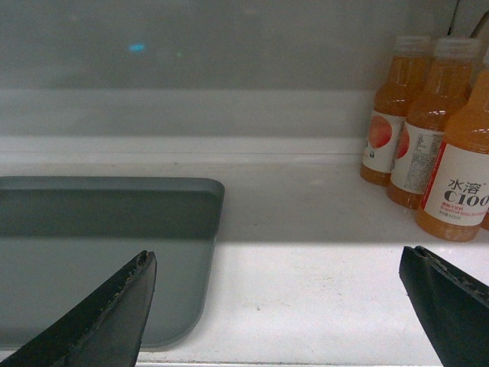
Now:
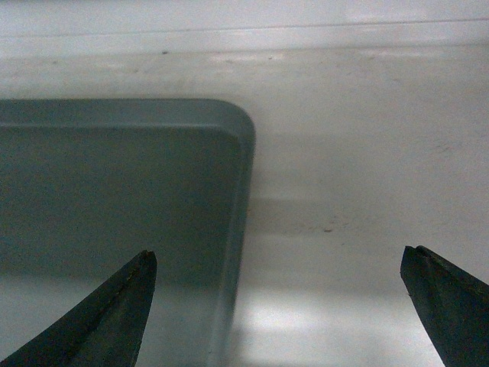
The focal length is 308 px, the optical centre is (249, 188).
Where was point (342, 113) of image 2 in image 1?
[266, 188]
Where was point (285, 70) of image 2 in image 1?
[240, 172]
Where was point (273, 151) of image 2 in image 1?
[234, 202]
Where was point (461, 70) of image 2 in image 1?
[321, 173]
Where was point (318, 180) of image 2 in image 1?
[254, 211]
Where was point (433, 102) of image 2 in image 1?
[307, 185]
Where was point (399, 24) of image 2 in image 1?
[293, 154]
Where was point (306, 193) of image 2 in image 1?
[249, 215]
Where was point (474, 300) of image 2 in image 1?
on the gripper
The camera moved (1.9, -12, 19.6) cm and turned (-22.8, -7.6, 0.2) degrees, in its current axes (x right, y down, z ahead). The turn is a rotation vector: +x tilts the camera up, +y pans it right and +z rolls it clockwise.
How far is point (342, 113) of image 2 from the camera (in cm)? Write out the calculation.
Match in image 1: (266, 188)
Lens distortion: small
With the camera's turn undone = (266, 188) rotated by (22.8, 7.6, -0.2) degrees = (311, 57)
Disparity in y = 57 - 113 = -56 px
Pixels from centre = 57 - 188 = -131 px
Depth = (focal length * move down - pixels from centre * move ahead) / disparity = (308 * (-12) - (-131) * 19.6) / (-56) = (-3696 - (-2567.6)) / (-56) = -1128.4 / (-56) = 20.2 cm
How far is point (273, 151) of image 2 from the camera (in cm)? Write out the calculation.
Match in image 1: (234, 202)
Lens distortion: small
With the camera's turn undone = (234, 202) rotated by (22.8, 7.6, -0.2) degrees = (276, 74)
Disparity in y = 74 - 151 = -77 px
Pixels from centre = 74 - 188 = -114 px
Depth = (focal length * move down - pixels from centre * move ahead) / disparity = (308 * (-12) - (-114) * 19.6) / (-77) = (-3696 - (-2234.4)) / (-77) = -1461.6 / (-77) = 19.0 cm
